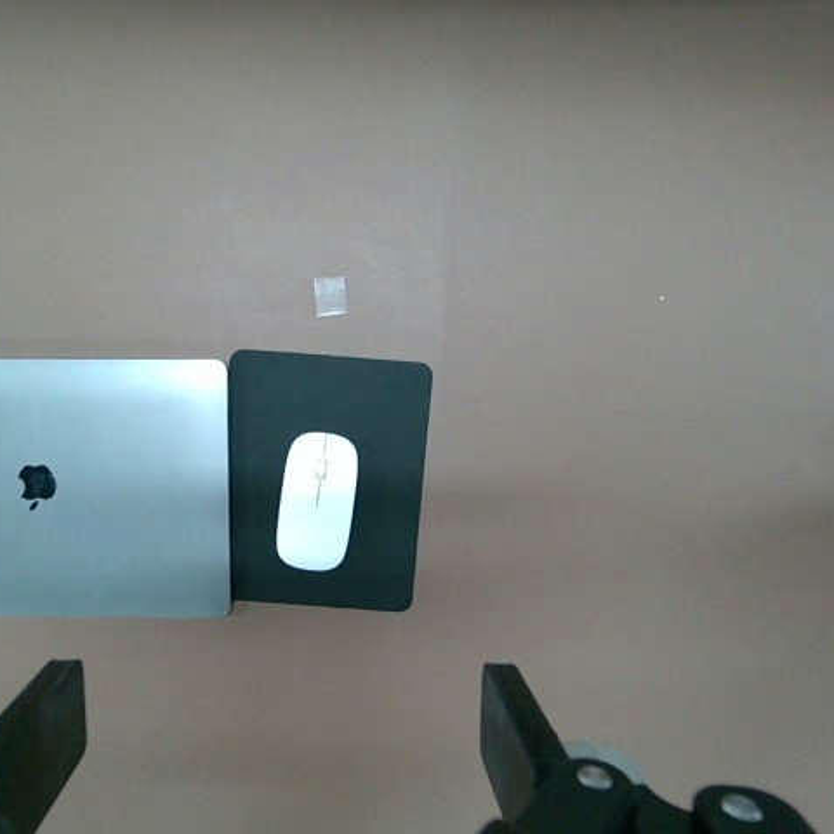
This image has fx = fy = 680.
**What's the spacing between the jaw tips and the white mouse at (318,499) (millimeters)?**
Right now, the white mouse at (318,499) is 364 millimeters from the gripper tips.

